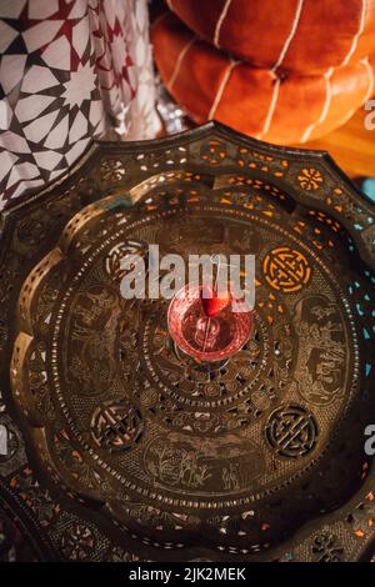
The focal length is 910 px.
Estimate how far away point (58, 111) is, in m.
1.162
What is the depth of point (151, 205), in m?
1.076
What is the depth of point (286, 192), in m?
1.042
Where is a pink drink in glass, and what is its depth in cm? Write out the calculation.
Pixel: (206, 326)
Edges: (169, 309), (244, 344)
Apparent span = sqrt((244 - 169)^2 + (344 - 309)^2) = 83 px
True span: about 9.3 cm
Distance from the camera = focal length * true span / apparent span = 910 * 9.3 / 83 = 102.0 cm
